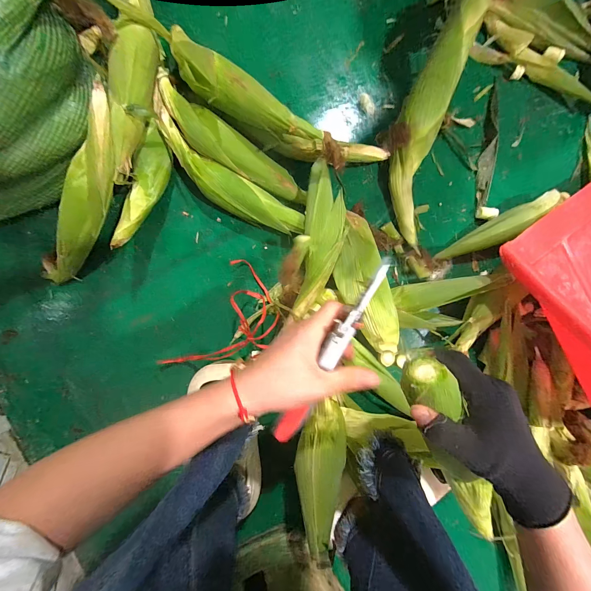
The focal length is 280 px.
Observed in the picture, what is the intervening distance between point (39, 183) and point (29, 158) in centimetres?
9.7

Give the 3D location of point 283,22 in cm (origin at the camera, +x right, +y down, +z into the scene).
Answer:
(-2.4, -53.6, 55.4)

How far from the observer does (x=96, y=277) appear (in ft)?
1.735

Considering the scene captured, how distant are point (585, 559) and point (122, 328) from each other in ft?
2.117

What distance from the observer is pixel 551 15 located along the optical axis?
52.6 cm

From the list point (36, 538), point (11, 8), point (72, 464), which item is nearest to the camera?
point (36, 538)

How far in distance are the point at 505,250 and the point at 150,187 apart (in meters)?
0.572

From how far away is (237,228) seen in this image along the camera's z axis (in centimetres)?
53.3

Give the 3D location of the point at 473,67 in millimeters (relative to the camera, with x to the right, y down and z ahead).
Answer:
(339, -436, 538)

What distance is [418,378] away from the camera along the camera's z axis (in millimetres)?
223

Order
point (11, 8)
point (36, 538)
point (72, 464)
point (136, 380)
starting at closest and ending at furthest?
1. point (36, 538)
2. point (72, 464)
3. point (11, 8)
4. point (136, 380)

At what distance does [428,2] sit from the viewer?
53.9cm

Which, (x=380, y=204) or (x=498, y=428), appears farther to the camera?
(x=380, y=204)

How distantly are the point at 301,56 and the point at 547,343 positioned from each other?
69.7 cm

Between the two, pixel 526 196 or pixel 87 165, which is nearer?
pixel 87 165

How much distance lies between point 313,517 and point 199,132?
0.566m

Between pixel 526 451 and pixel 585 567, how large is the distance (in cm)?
8.4

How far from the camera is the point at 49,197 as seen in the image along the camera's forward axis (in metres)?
0.496

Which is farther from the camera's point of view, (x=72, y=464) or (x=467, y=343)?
(x=467, y=343)

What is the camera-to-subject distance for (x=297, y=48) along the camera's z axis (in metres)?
0.551

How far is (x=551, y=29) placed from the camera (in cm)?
52.8

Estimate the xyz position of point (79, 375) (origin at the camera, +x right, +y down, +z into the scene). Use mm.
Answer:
(-413, 152, 539)

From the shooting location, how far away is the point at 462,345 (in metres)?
0.463
